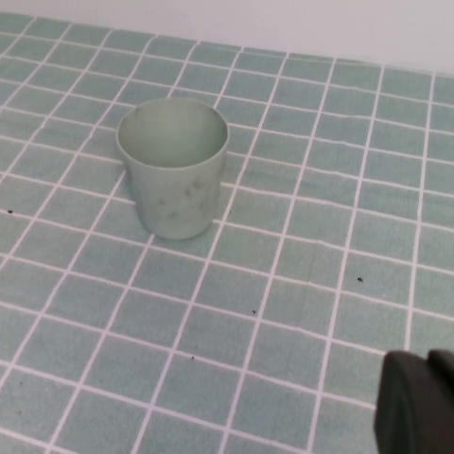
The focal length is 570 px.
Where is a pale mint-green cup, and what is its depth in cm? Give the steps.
Position in the image: (171, 141)
Edges: (156, 234), (179, 98)
Size in the image = sqrt((179 - 156)^2 + (234 - 98)^2) = 138 px
Physical size: about 10.2 cm
Depth = focal length * physical size / size in the image = 570 * 10.2 / 138 = 42.1 cm
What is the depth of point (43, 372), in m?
0.37
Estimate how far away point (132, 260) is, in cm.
43.0
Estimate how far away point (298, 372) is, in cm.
36.9
